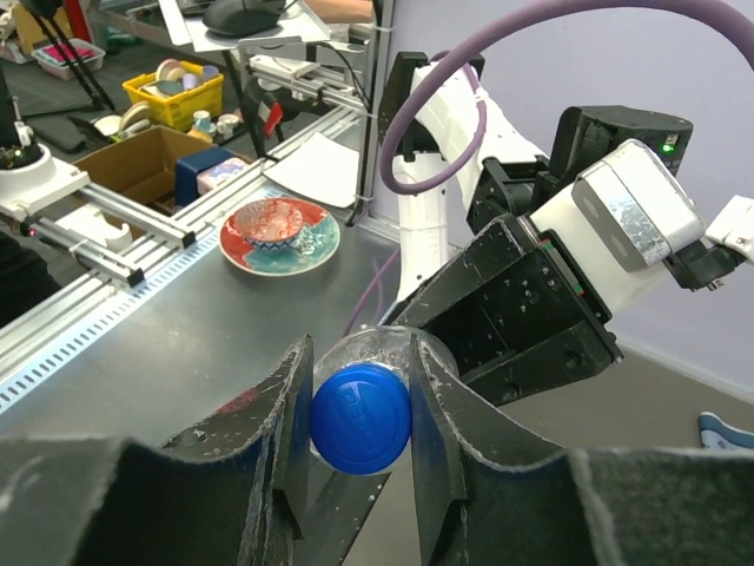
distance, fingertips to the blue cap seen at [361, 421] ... 3 centimetres
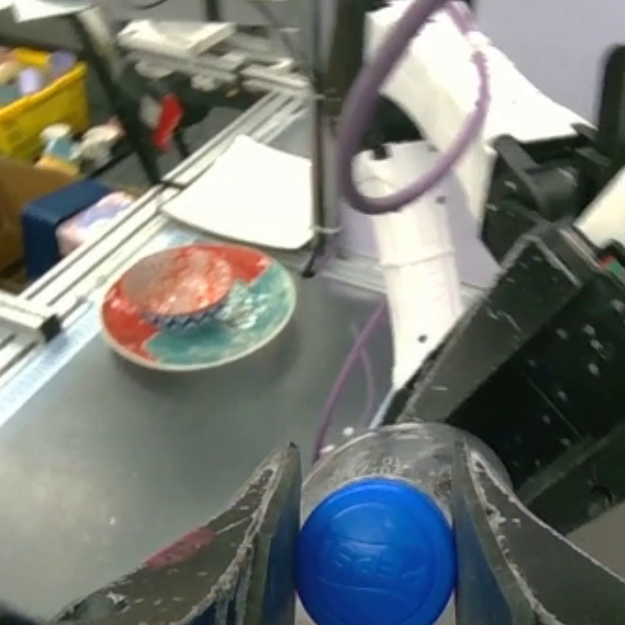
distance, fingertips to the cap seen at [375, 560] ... 3 centimetres
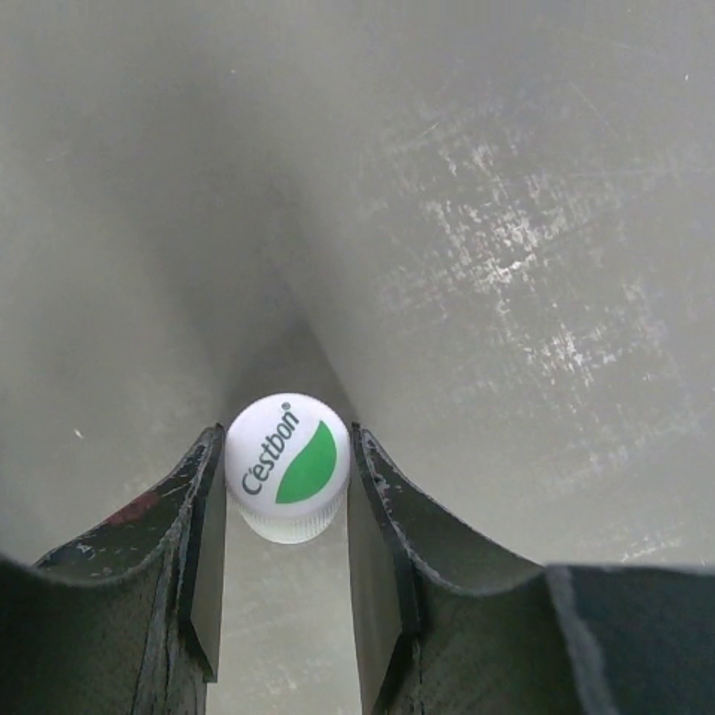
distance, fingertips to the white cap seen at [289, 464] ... 2 centimetres
